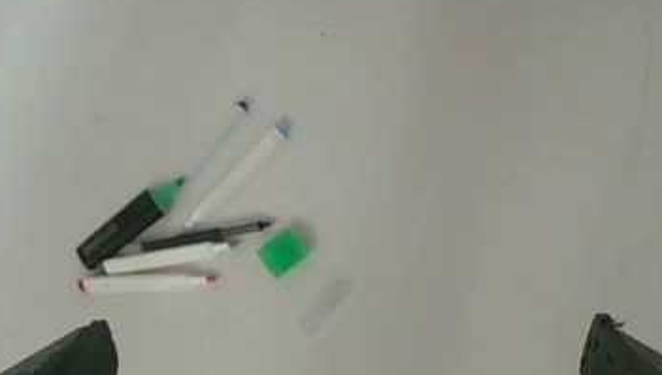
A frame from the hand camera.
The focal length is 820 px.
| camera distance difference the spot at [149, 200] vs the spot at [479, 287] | 93 mm |
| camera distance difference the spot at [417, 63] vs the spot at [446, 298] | 91 mm |
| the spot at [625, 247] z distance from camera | 508 mm |
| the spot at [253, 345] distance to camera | 556 mm |
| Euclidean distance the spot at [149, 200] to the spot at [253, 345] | 143 mm |
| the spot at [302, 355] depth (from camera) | 541 mm |
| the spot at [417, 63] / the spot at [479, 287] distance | 187 mm |
